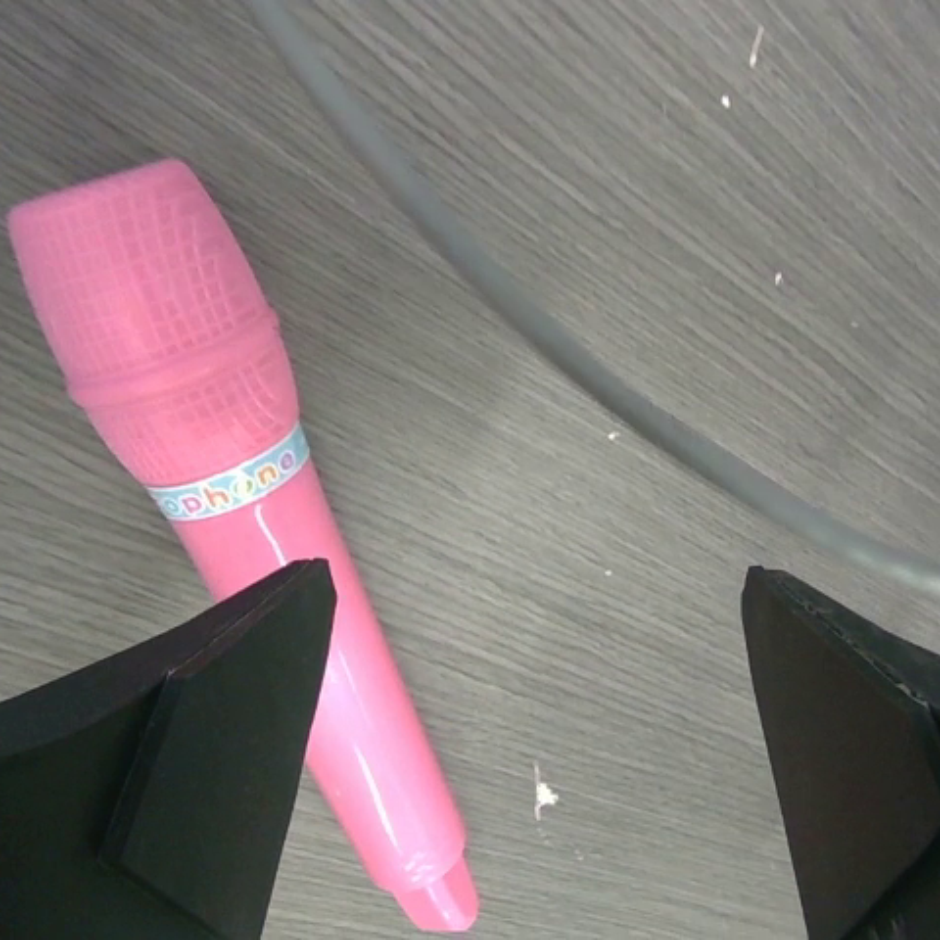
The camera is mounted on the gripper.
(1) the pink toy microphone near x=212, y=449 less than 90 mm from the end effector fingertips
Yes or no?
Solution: yes
